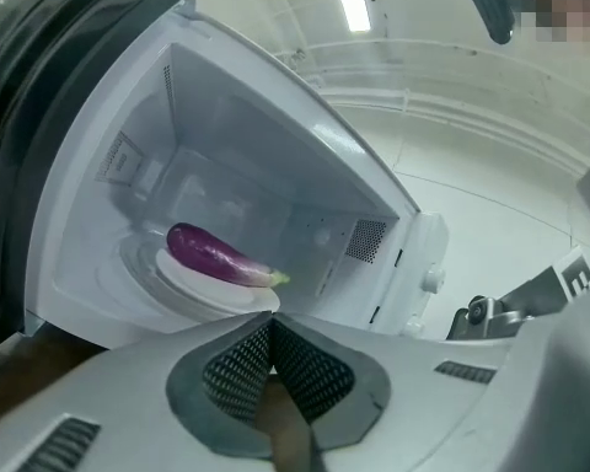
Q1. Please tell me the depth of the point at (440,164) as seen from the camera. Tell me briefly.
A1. 173.1 centimetres.

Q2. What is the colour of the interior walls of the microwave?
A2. White or light grey

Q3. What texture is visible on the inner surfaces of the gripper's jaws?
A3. A dark, mesh-like texture

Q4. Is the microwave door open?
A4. Yes, the microwave door is open.

